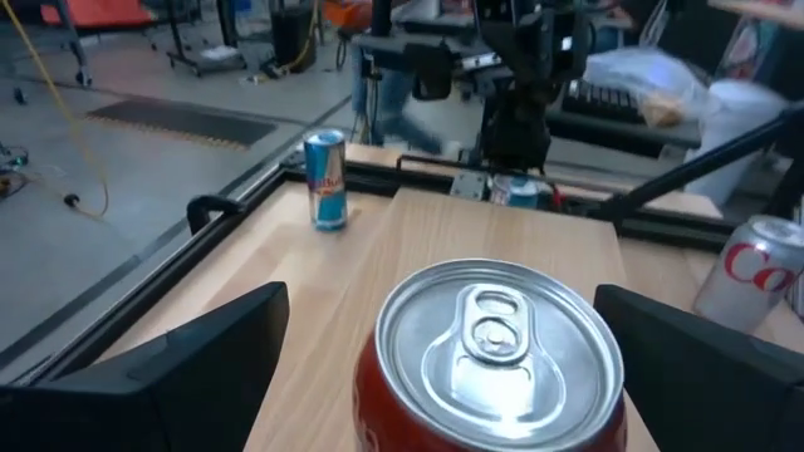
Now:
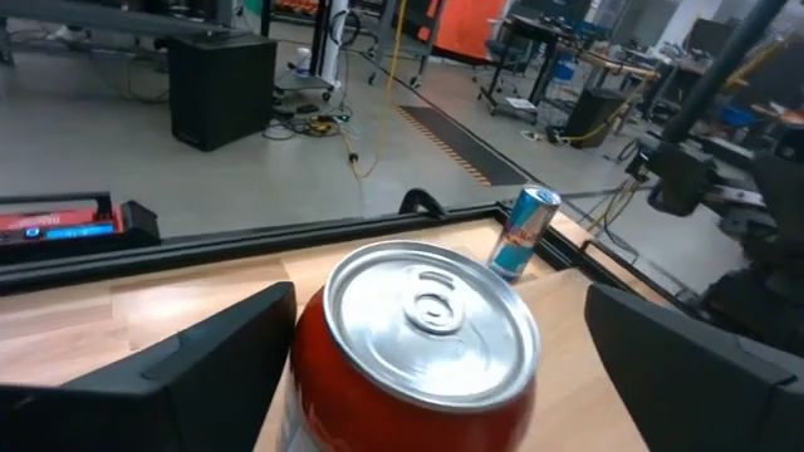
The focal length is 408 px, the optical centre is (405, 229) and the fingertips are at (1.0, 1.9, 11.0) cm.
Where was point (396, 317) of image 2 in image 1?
[456, 355]
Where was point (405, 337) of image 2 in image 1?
[471, 376]
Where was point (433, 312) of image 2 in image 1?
[495, 339]
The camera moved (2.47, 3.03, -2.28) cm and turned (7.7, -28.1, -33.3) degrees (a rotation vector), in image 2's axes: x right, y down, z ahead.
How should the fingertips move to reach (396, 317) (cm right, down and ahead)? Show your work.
In image 1: (456, 355)
Lens distortion: small
Without the rotation = (456, 355) rotated by (-7.7, 28.1, 33.3) degrees = (566, 515)
Parallax in y = 515 − 317 = 198 px
Pixels from centre = 515 − 229 = 286 px
Depth = (focal length × move down − pixels from centre × move ahead) / parallax = (408 × 3.03 − 286 × (-2.28)) / 198 = (1236.24 − (-652.08)) / 198 = 1888.32 / 198 = 9.5 cm
Right of the camera = (x − centre x) × depth / focal length = (396 − 405) × 9.5 / 408 = -0.2 cm
Down from the camera = (y − centre y) × depth / focal length = (317 − 229) × 9.5 / 408 = 2.0 cm
Offset = (right, down, depth) − fingertips = (-0.2, 2.0, 9.5) − (1.0, 1.9, 11.0) = (-1.2, 0.1, -1.5) cm
Is that point where the fingertips would close? yes
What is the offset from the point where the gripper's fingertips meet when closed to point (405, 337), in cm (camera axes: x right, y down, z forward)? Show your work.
In image 1: (471, 376)
Lens distortion: small
Without the rotation = (471, 376) rotated by (-7.7, 28.1, 33.3) degrees = (569, 552)
Parallax in y = 552 − 337 = 215 px
Pixels from centre = 552 − 229 = 323 px
Depth = (focal length × move down − pixels from centre × move ahead) / parallax = (408 × 3.03 − 323 × (-2.28)) / 215 = (1236.24 − (-736.44)) / 215 = 1972.68 / 215 = 9.2 cm
Right of the camera = (x − centre x) × depth / focal length = (405 − 405) × 9.2 / 408 = 0.0 cm
Down from the camera = (y − centre y) × depth / focal length = (337 − 229) × 9.2 / 408 = 2.4 cm
Offset = (right, down, depth) − fingertips = (0.0, 2.4, 9.2) − (1.0, 1.9, 11.0) = (-1.0, 0.5, -1.8) cm
Is that point where the fingertips would close? yes
